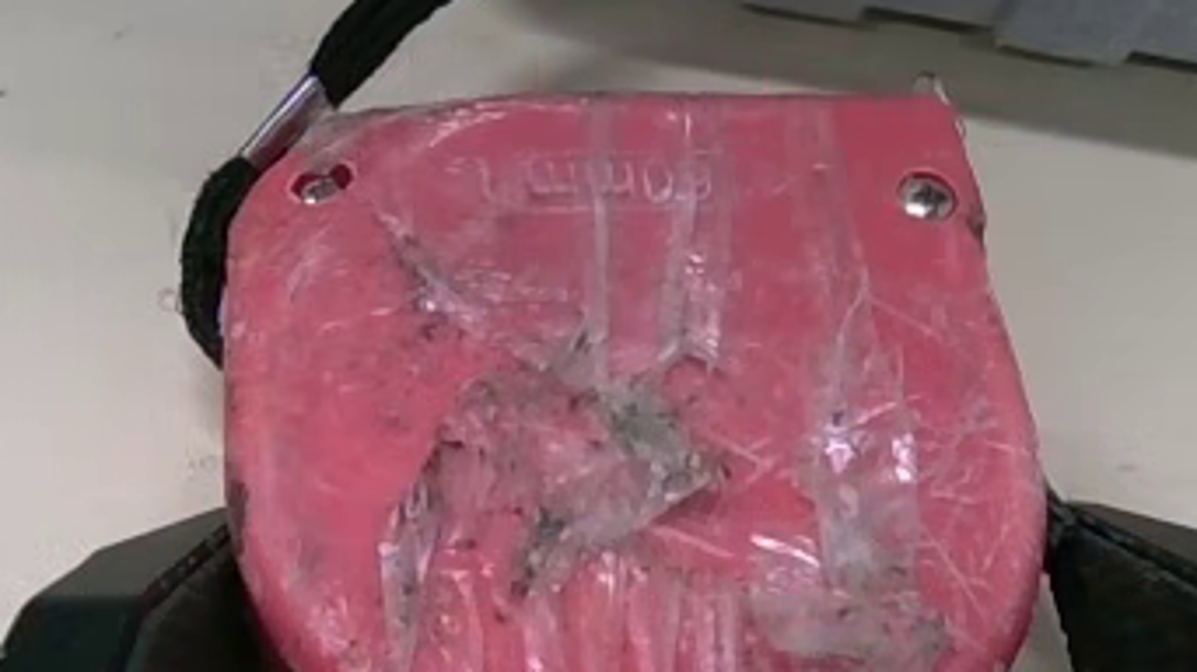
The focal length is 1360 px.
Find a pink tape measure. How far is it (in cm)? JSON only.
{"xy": [628, 481], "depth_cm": 8.5}
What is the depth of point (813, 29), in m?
0.129
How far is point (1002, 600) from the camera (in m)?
0.084
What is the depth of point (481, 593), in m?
0.082
